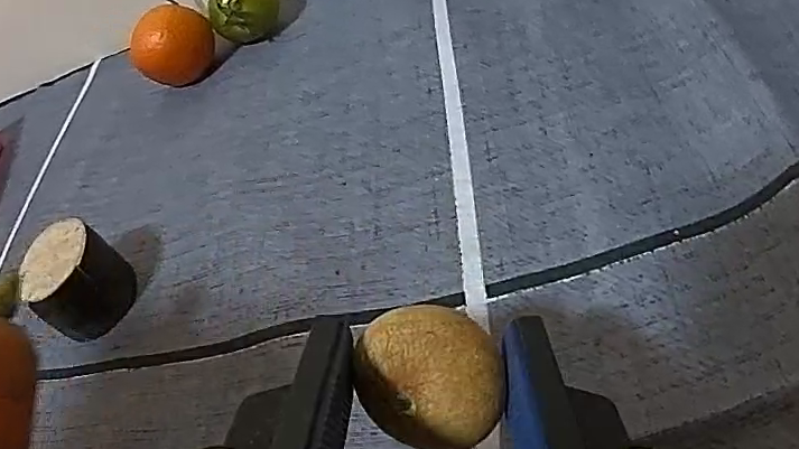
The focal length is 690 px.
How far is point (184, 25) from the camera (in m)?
0.284
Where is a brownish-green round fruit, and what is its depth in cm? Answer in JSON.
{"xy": [425, 362], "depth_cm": 10.9}
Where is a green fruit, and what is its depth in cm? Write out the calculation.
Pixel: (244, 3)
Edge pixels: (207, 8), (279, 8)
Span in pixels = 279 - 207 = 72 px
Physical span ≈ 3.2 cm
Depth = focal length * physical span / span in pixels = 690 * 3.2 / 72 = 30.7 cm
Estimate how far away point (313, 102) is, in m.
0.255
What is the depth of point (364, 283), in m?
0.182
